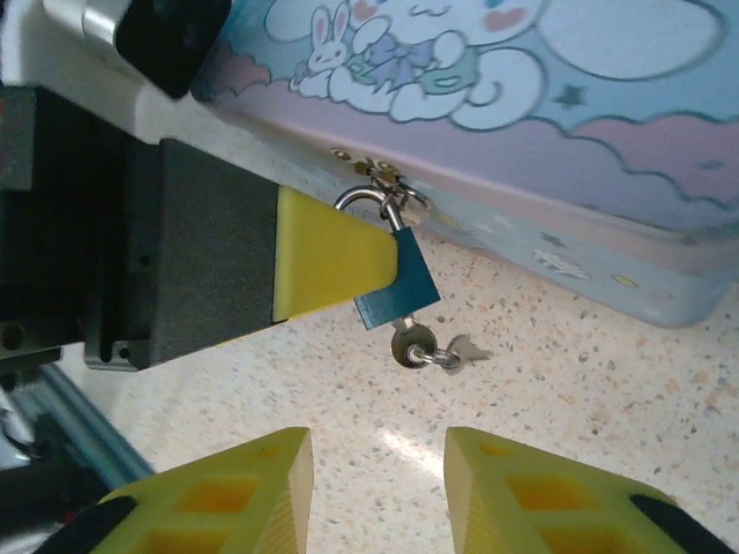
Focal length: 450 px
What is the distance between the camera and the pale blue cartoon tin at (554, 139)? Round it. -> The camera is 9 centimeters from the pale blue cartoon tin at (554, 139).
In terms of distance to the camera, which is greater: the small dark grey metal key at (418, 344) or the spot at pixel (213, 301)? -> The farther one is the small dark grey metal key at (418, 344).
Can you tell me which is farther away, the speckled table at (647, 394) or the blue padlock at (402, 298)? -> Looks like the speckled table.
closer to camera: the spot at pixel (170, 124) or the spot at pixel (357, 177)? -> The spot at pixel (357, 177), I think.
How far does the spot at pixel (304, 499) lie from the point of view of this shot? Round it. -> Around 9 centimeters.
